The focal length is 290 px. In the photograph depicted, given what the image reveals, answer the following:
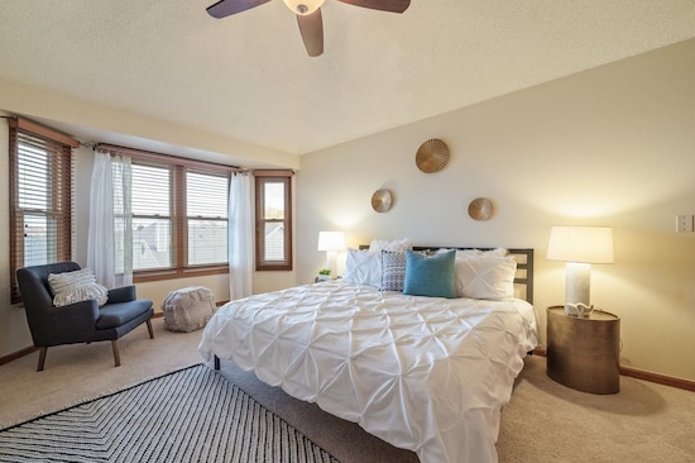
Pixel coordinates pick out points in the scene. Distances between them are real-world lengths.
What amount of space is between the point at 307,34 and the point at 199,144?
2786 millimetres

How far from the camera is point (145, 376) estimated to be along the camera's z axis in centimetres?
234

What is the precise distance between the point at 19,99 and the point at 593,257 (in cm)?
510

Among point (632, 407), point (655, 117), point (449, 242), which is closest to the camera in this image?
point (632, 407)

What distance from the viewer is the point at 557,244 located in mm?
2367

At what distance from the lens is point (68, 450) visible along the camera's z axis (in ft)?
4.93

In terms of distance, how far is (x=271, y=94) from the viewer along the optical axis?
2.85 meters

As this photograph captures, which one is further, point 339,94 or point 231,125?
point 231,125

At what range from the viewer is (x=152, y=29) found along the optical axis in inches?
76.3

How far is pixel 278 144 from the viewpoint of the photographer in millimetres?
4442

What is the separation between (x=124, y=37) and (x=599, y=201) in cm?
395

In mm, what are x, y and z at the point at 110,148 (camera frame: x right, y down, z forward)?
(-3006, -1040, 3559)

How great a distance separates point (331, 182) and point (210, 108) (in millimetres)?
1992

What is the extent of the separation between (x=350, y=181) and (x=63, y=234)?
3625 mm

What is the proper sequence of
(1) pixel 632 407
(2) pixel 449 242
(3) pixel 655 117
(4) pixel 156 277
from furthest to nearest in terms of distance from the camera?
(4) pixel 156 277 → (2) pixel 449 242 → (3) pixel 655 117 → (1) pixel 632 407

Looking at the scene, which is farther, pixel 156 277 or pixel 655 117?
pixel 156 277

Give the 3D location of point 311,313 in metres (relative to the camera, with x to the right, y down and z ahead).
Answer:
(-0.26, 0.58, 2.00)

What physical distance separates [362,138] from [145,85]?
260 centimetres

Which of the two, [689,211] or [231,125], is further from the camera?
[231,125]

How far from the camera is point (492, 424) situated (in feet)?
4.11

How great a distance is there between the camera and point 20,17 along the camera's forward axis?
5.92 feet

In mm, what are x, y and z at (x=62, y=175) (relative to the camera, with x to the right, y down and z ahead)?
(-3342, -652, 3266)

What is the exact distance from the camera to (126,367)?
2.49m
